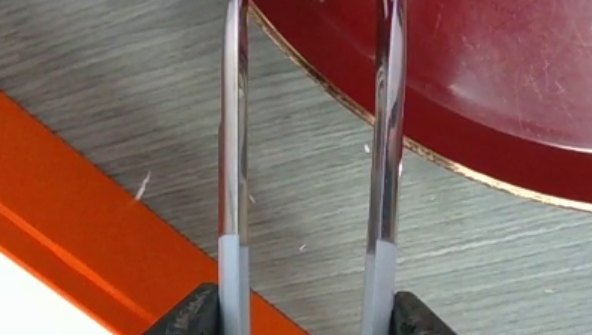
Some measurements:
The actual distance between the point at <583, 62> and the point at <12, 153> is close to 7 inches.
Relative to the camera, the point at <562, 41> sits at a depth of 7 inches.
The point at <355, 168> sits 8 inches from the camera.
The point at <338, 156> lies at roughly 8 inches from the camera.
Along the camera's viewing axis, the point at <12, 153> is 8 inches out.
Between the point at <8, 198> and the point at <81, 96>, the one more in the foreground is the point at <8, 198>.
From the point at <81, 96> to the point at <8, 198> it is 2 inches.
